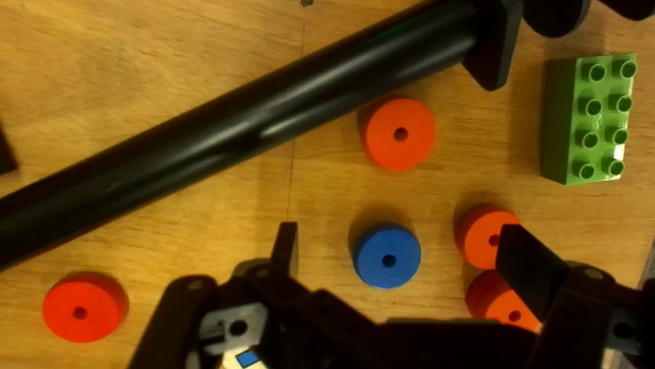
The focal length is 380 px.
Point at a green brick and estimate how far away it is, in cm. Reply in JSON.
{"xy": [596, 118], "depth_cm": 18.3}
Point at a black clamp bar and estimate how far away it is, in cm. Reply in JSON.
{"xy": [245, 128], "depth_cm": 14.2}
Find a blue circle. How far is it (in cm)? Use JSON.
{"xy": [388, 256], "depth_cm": 20.7}
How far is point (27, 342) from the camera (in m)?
0.201
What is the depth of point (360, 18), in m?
0.175
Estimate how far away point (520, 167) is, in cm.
20.8
